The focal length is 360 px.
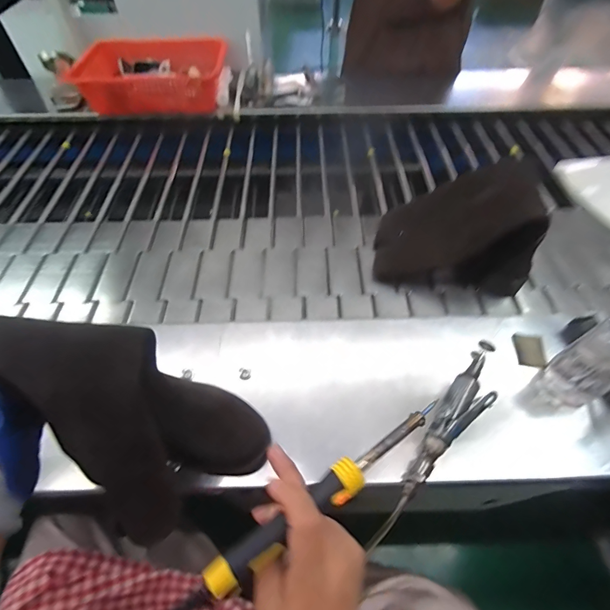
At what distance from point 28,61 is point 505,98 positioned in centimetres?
173.2

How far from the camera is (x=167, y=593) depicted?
1.716 ft

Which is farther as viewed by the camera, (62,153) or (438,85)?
(438,85)

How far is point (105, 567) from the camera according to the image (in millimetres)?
526

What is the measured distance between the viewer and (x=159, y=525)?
40.8 cm

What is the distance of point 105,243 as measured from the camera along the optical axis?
31.29 inches

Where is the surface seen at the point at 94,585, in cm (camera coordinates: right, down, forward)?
(-28.9, 38.5, 50.0)

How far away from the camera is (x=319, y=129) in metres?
1.094

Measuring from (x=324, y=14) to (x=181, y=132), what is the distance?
1461 millimetres

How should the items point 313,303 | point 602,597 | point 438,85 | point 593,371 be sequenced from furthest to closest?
point 438,85, point 602,597, point 313,303, point 593,371

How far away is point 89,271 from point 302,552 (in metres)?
0.721

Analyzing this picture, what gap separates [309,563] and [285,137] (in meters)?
1.126

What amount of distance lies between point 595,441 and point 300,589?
0.517m

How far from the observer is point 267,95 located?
3.568 feet

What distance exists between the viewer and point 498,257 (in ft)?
2.063

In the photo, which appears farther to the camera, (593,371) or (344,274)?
(344,274)

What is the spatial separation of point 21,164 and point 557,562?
188.0 centimetres

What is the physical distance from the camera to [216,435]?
1.440 ft

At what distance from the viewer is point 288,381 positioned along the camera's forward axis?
0.548m

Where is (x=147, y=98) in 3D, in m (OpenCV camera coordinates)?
(-0.451, -0.593, 1.046)

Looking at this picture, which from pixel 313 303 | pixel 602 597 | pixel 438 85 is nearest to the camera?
pixel 313 303

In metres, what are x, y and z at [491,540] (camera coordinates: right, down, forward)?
(0.535, 0.677, 1.047)
